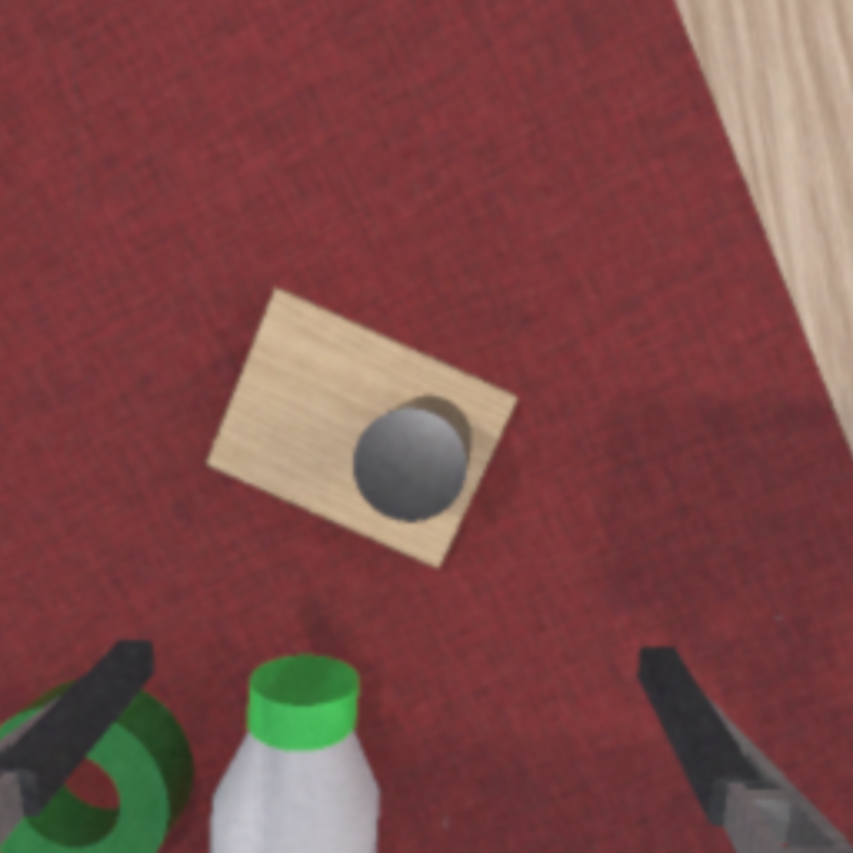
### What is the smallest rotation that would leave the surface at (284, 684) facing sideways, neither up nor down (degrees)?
1

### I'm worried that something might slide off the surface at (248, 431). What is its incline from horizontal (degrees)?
0

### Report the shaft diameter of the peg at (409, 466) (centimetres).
2.4

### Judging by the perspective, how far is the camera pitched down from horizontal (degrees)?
82

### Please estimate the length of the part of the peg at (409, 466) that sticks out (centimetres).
4.8

